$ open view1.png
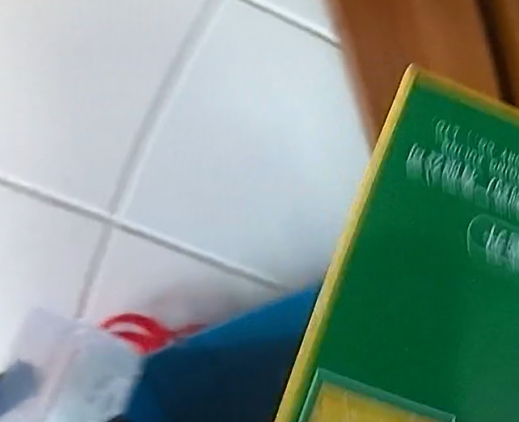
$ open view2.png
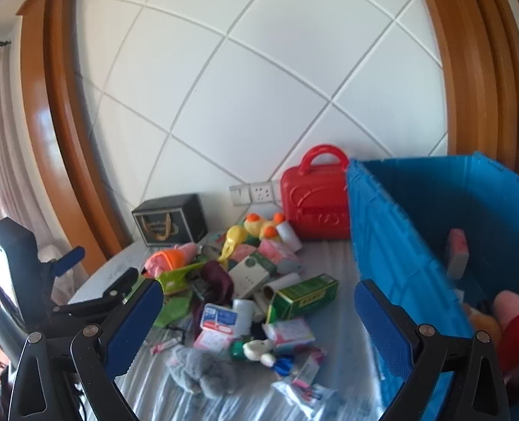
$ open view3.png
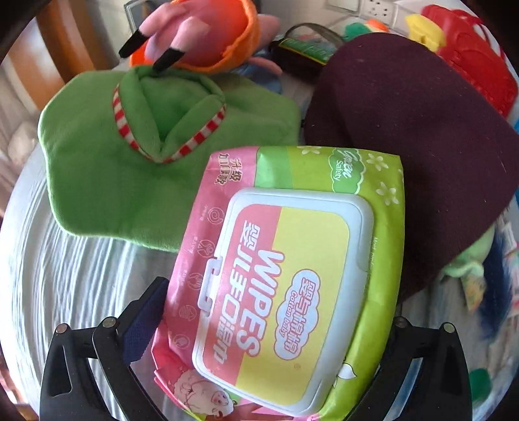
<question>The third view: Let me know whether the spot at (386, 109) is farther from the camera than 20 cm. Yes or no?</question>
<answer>No.</answer>
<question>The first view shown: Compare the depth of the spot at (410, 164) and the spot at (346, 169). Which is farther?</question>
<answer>The spot at (346, 169).</answer>
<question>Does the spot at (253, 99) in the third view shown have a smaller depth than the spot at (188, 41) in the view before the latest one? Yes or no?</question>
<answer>Yes.</answer>
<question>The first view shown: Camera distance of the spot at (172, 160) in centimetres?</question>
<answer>About 81.1 cm.</answer>
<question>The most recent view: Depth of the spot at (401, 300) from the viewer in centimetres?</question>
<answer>About 9.7 cm.</answer>
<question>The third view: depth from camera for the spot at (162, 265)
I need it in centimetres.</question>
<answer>About 11.4 cm.</answer>
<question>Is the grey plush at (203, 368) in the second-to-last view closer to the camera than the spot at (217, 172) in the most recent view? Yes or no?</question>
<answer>No.</answer>
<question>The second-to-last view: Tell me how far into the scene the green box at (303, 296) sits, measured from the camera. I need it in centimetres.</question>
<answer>About 44.4 cm.</answer>
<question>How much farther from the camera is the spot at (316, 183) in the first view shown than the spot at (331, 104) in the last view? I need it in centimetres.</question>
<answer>70.7 cm.</answer>
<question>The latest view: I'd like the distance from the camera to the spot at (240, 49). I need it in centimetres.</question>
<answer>About 12.7 cm.</answer>
